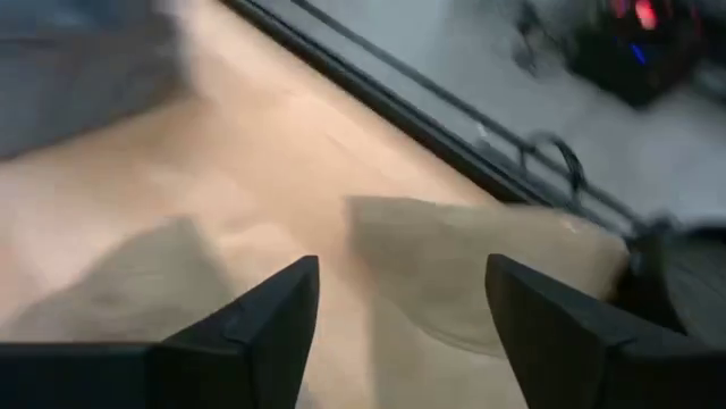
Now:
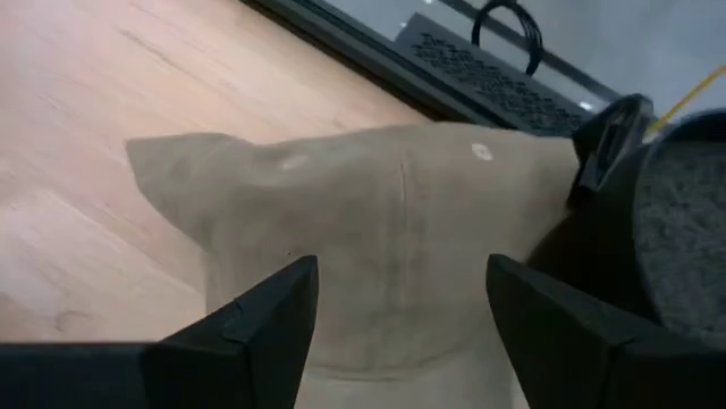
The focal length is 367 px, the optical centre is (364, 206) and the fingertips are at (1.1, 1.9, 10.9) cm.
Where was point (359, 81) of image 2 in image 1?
[448, 169]
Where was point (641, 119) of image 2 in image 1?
[671, 231]
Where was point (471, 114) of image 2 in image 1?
[526, 197]
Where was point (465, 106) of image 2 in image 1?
[522, 192]
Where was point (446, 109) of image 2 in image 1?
[508, 193]
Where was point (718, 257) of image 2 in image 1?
out of view
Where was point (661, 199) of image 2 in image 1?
[684, 268]
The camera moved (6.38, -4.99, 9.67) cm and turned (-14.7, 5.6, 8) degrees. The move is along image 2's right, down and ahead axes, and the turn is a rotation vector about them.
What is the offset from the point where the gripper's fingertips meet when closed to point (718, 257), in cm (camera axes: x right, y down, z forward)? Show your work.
Match in image 1: out of view, so can't triangulate
Estimated depth ≈ 12.2 cm
Right of the camera = (x - centre x) · depth / focal length = (718 - 364) · 12.2 / 367 = 11.8 cm
Down from the camera = (y - centre y) · depth / focal length = (257 - 206) · 12.2 / 367 = 1.7 cm
From the fingertips = (right, down, depth) - fingertips = (11.8, 1.7, 12.2) - (1.1, 1.9, 10.9) = (10.7, -0.2, 1.3) cm
Would closing now pinch that exact spot? no
